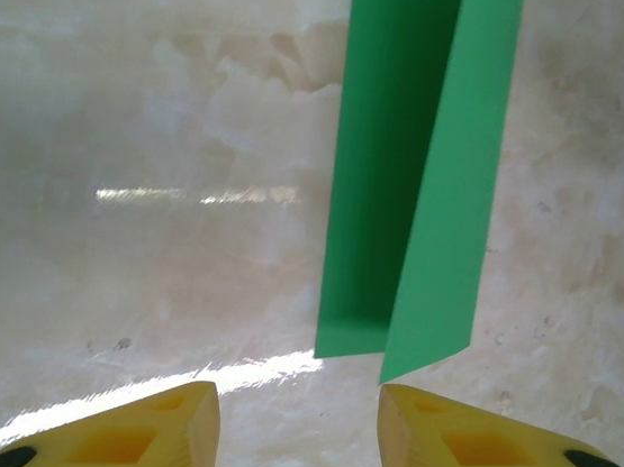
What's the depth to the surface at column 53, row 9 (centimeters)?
12.5cm.
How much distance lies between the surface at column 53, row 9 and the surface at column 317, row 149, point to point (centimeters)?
9.7cm.
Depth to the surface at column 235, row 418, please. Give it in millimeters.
169mm.
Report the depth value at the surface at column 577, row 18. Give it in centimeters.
25.4cm.
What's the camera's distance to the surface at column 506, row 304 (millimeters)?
247mm.
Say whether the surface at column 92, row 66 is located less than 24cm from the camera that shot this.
Yep.
